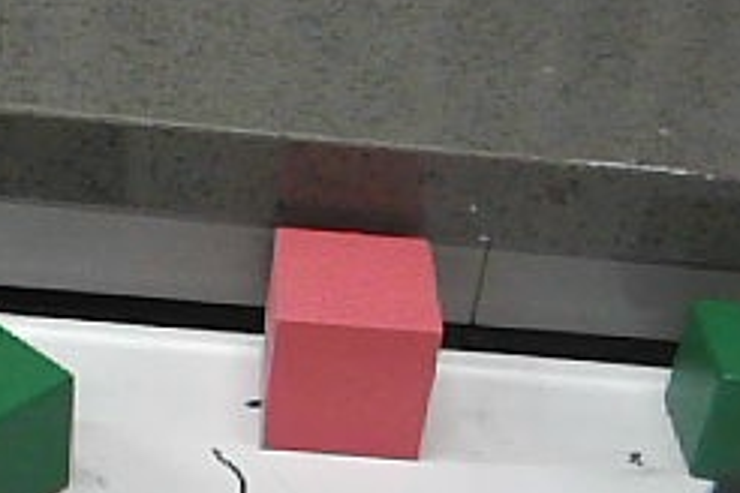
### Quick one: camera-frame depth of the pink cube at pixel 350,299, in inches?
21 inches

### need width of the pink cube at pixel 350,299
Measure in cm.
6 centimeters

